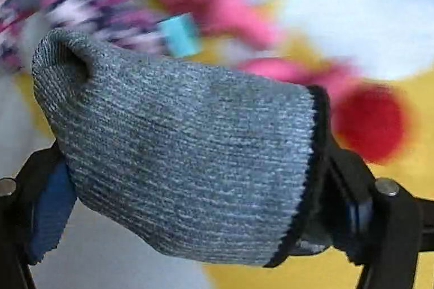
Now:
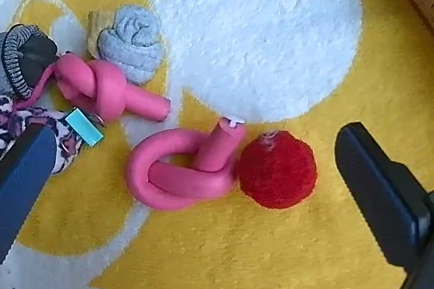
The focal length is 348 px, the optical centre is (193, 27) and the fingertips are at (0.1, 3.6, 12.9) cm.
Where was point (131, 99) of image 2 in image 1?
[243, 18]
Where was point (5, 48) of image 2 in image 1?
out of view
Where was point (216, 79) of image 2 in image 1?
[326, 23]
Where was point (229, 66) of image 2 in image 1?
[340, 15]
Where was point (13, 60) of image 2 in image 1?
out of view
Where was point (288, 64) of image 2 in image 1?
[395, 30]
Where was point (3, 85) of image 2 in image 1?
out of view
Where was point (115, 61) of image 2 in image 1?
out of view
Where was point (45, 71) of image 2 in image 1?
out of view
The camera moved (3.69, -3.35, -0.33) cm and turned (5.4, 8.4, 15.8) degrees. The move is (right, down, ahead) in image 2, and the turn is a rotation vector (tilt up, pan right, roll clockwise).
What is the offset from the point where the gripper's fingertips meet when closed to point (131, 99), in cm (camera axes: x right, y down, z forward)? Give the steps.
Match in image 1: (243, 18)
Lens distortion: small
Without the rotation = (243, 18) rotated by (-5.4, -8.4, -15.8) degrees = (192, 44)
Disparity in x = 192 - 131 = 61 px
Pixels from centre = 192 - 193 = -1 px
Depth = (focal length × move right - pixels from centre × move ahead) / disparity = (348 × 3.69 - (-1) × (-0.33)) / 61 = (1284.12 - 0.33) / 61 = 1283.79 / 61 = 21.0 cm
Right of the camera ≈ -3.8 cm
Down from the camera ≈ 4.5 cm
From the fingertips = (right, down, depth) - fingertips = (-3.8, 4.5, 21.0) - (0.1, 3.6, 12.9) = (-3.9, 0.9, 8.1) cm
Between the fingers? no
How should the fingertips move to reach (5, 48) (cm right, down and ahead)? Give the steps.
Match in image 1: out of view, so can't triangulate
Estimated depth ≈ 20.5 cm
Right of the camera ≈ -12.4 cm
Down from the camera ≈ 1.4 cm
From the fingertips = (right, down, depth) - fingertips = (-12.4, 1.4, 20.5) - (0.1, 3.6, 12.9) = (-12.5, -2.2, 7.6) cm
Between the fingers? no
